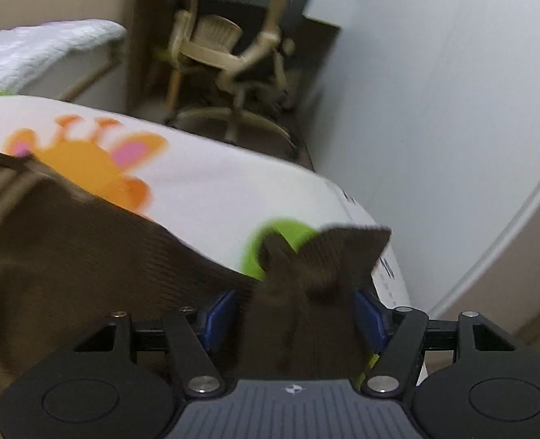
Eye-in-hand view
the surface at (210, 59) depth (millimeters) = 895
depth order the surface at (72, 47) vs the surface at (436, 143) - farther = surface at (72, 47)
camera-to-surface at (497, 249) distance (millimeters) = 359
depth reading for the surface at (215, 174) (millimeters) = 236
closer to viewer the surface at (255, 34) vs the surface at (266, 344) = surface at (266, 344)
